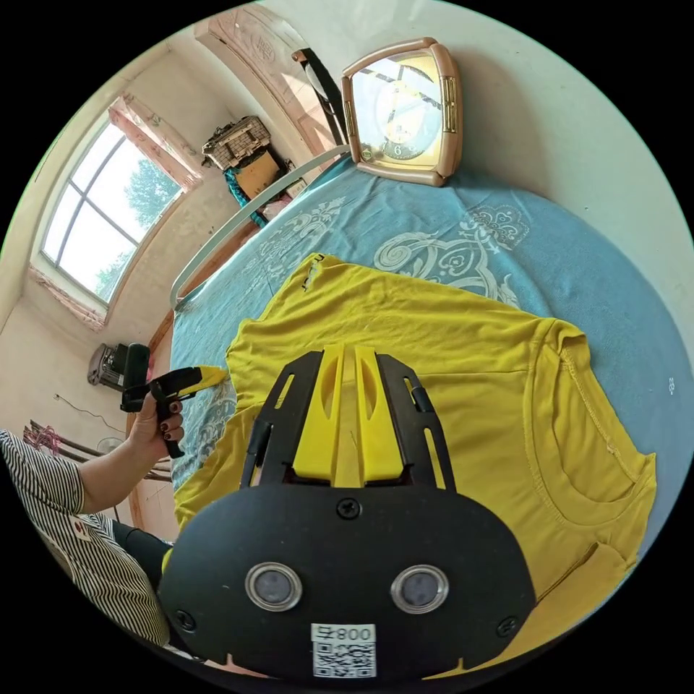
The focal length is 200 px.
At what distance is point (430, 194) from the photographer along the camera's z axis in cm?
35.5

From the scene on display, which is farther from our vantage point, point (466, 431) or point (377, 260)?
point (377, 260)

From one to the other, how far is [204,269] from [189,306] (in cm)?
270.9

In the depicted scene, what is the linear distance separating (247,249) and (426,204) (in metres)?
0.605

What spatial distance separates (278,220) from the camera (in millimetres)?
625

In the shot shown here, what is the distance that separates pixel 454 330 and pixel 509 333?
2.69 inches

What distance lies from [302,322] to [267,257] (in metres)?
0.327

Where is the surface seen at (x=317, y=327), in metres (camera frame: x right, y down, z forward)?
(-0.052, -0.040, 0.324)

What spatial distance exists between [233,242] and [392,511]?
3.351 metres

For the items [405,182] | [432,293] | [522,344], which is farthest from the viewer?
[405,182]

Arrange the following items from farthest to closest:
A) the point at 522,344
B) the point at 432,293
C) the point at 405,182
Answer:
the point at 405,182
the point at 432,293
the point at 522,344

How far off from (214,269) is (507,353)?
11.401 ft

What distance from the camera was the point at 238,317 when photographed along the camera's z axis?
1.503ft

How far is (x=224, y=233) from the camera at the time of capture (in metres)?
0.603

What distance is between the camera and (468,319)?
22.4 cm

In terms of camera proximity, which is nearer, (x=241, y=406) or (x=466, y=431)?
(x=466, y=431)

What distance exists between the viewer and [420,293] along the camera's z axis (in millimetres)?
266

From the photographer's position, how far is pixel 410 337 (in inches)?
9.74

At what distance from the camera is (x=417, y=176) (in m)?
0.370

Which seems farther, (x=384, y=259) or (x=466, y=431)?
(x=384, y=259)

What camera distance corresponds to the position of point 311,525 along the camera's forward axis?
1.57 inches

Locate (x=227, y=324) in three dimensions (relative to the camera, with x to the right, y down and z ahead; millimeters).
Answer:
(-318, -72, 469)

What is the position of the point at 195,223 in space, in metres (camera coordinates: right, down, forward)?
(-2.184, -1.832, 2.015)
